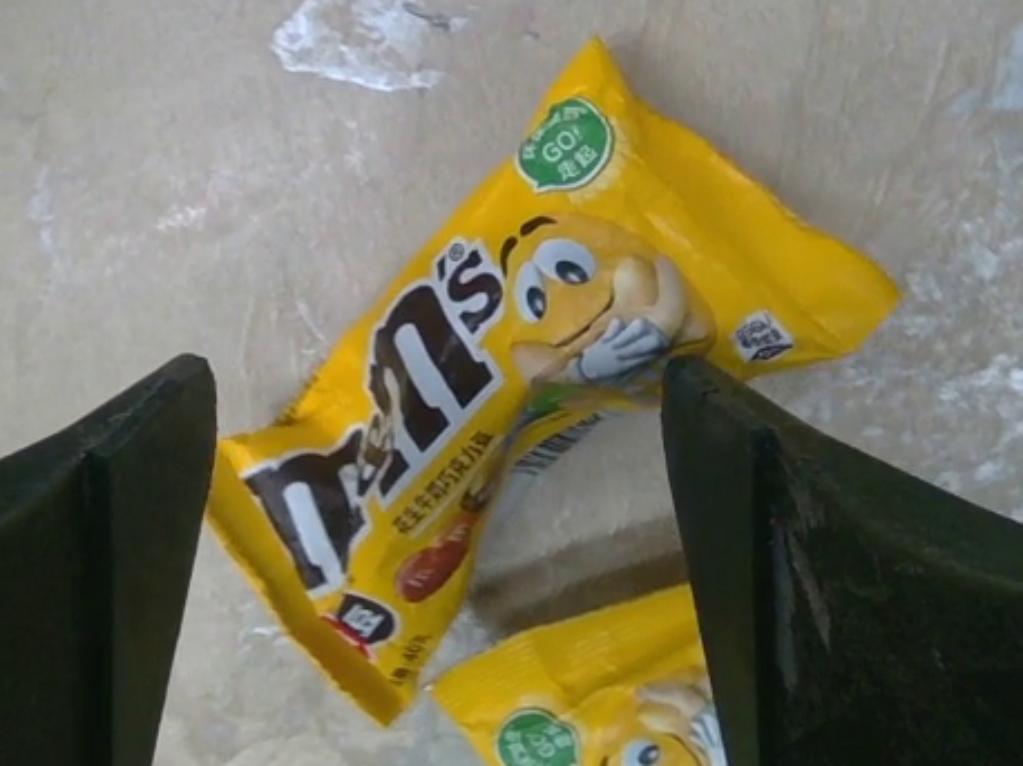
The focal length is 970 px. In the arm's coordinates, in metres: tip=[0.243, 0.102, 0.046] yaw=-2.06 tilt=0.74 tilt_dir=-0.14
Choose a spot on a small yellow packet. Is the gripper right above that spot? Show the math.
Small yellow packet: at (617, 260)
Going straight down, the gripper lands at: (450, 365)
Gap right in the picture ≈ 0.025 m
Gap up in the picture ≈ 0.018 m
Picture right, in the arm's axes = (cos(yaw), sin(yaw)) = (cos(-2.06), sin(-2.06)) = (-0.470, -0.883)
Picture up, in the arm's axes = (-sin(yaw), cos(yaw)) = (0.883, -0.470)
Move = gap right * picture right + gap up * picture up = 0.025 * (-0.470, -0.883) + 0.018 * (0.883, -0.470) = (0.004, -0.031) m
New position = tip + move = (0.243, 0.102) + (0.004, -0.031) = (0.247, 0.071) m
Length of the move = sqrt(0.004^2 + (-0.031)^2) = 0.031 m
Lined up (within 0.02 m)? 0.031 >= 0.02, so no
